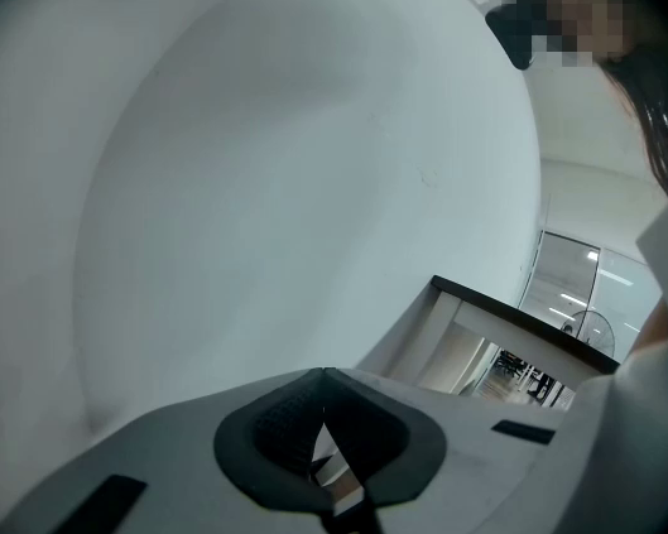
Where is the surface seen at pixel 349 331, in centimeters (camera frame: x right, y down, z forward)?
(2.8, 11.8, 33.6)

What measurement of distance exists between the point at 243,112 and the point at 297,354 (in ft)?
1.122

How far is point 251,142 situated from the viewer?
0.587ft

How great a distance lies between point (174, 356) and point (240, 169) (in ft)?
0.862

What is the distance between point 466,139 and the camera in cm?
37.6

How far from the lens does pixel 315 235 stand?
0.252m

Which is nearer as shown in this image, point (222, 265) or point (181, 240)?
point (181, 240)

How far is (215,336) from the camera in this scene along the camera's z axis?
0.221 metres

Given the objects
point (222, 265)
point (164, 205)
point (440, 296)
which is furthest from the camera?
point (440, 296)

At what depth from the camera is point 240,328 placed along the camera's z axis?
236 millimetres

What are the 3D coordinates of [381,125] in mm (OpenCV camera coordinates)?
(74, -215, 252)

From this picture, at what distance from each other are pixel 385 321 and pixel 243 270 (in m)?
0.297

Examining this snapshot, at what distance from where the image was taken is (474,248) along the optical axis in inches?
19.92

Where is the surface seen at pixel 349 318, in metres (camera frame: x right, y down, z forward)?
(0.027, 0.091, 0.327)

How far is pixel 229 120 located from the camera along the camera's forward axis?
0.159 metres

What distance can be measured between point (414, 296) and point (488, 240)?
0.395 meters

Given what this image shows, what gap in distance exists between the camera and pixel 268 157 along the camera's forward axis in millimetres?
193

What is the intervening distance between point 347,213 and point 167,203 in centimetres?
22.3

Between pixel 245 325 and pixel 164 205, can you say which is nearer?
pixel 164 205

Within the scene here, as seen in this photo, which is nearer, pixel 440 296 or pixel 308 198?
pixel 308 198

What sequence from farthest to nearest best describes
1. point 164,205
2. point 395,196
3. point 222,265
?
point 395,196
point 222,265
point 164,205

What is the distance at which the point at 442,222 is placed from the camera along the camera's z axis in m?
0.392

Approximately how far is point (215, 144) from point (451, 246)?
50.5cm
